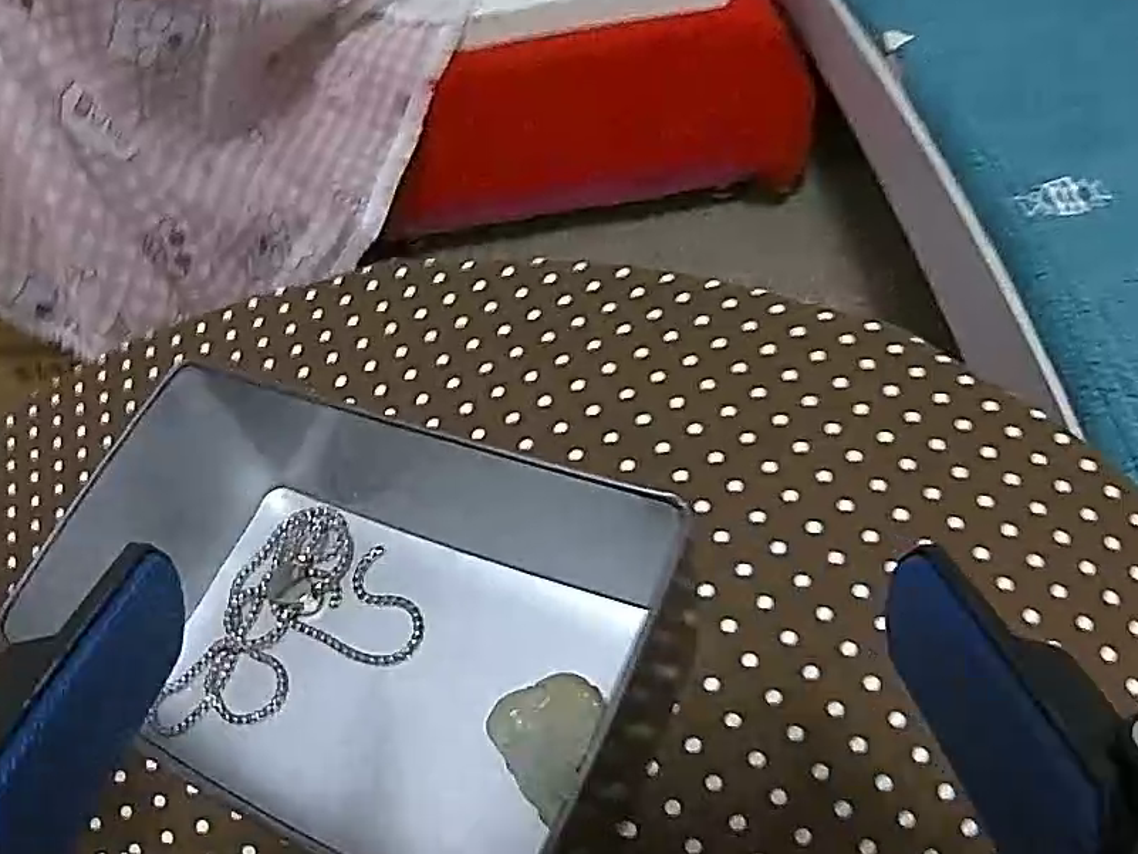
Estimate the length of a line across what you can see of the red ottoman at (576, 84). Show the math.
True span ≈ 51.6 cm
Endpoints: (433, 102), (802, 56)
Span in pixels = √((802 - 433)² + (102 - 56)²) = 372 px
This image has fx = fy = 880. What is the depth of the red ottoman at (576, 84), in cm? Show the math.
Depth = focal length · true span / span in pixels = 880 · 51.6 / 372 = 122.1 cm
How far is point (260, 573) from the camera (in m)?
0.248
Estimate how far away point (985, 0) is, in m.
0.907
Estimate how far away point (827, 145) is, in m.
1.412
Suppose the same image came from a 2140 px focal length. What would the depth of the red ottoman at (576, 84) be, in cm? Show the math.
Depth = focal length · true span / span in pixels = 2140 · 51.6 / 372 = 296.8 cm
